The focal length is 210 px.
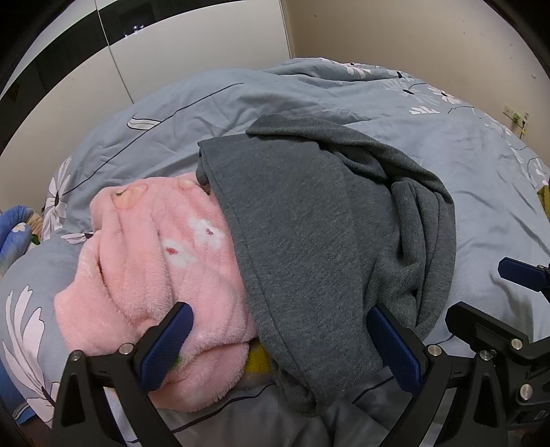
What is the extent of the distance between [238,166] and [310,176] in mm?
67

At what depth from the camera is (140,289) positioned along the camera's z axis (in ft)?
0.333

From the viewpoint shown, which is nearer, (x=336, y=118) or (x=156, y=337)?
(x=156, y=337)

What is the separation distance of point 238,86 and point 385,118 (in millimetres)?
324

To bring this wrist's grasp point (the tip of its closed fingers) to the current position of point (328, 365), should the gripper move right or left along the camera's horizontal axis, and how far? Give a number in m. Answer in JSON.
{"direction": "right", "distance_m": 0.024}

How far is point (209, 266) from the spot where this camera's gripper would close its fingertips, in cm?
4.7

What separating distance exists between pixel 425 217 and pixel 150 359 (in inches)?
7.47

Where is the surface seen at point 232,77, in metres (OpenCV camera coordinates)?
(-0.103, -0.373, 0.367)

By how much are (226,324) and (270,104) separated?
429 mm

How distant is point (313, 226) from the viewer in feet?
0.434

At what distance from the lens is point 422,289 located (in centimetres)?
11.2

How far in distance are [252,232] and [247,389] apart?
11.0cm

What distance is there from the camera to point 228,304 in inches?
4.64

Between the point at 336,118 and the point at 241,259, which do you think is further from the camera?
the point at 336,118

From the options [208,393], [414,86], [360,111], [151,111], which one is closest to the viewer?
[208,393]

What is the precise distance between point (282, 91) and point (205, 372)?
486 mm

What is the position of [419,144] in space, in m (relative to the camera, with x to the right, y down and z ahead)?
(0.239, -0.160, 0.266)

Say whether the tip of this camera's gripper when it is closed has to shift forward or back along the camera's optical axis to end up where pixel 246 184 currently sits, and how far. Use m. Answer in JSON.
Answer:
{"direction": "forward", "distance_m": 0.034}

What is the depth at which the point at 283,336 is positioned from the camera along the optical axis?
0.296 ft

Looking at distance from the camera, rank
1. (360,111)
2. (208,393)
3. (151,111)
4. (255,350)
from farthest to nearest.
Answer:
(360,111) → (151,111) → (255,350) → (208,393)

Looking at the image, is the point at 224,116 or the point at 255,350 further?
the point at 224,116

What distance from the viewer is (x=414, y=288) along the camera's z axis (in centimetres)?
11.4

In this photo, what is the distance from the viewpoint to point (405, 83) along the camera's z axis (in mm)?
586

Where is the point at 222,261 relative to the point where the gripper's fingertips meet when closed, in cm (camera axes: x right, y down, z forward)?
(-3.6, -2.0, 0.6)

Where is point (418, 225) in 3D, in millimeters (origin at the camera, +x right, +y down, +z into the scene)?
(105, -11, 132)

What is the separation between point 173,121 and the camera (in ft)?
1.116

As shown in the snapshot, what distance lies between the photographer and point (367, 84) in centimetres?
57.6
